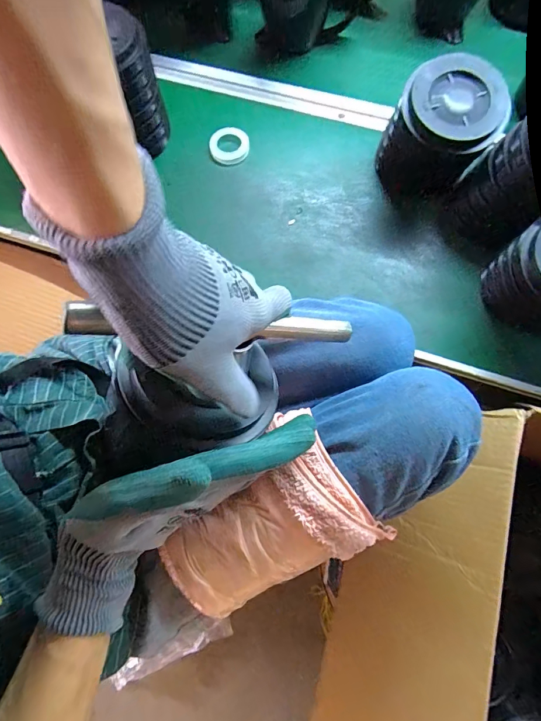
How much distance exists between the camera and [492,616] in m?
0.38

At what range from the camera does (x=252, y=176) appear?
22.08 inches

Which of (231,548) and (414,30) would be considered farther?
(414,30)

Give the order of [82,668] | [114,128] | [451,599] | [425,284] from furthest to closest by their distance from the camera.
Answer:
[425,284], [451,599], [82,668], [114,128]

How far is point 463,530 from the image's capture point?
1.439 feet

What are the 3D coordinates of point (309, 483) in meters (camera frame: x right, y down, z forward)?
(0.032, 0.099, 0.306)

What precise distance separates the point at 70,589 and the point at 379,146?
0.62 m

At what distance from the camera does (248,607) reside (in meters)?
1.14

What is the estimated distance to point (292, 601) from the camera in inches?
43.43

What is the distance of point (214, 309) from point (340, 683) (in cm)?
53.1

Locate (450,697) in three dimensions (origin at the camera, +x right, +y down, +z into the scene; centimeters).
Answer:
(18.0, 33.8, 38.2)

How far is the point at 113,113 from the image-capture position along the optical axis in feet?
0.38

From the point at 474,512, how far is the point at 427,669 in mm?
173

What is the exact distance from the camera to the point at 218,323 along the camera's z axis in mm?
189

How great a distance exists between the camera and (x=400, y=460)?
0.30 m

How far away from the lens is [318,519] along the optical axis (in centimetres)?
30.2

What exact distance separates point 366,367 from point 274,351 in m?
0.09

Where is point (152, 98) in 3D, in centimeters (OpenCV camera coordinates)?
(-16.1, -35.8, 52.1)

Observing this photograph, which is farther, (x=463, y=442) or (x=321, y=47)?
(x=321, y=47)

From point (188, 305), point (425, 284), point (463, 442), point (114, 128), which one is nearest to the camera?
point (114, 128)

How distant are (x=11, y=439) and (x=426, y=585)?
1.510 feet

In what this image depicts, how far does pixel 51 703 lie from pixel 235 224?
517mm

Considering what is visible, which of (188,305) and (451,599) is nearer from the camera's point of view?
(188,305)
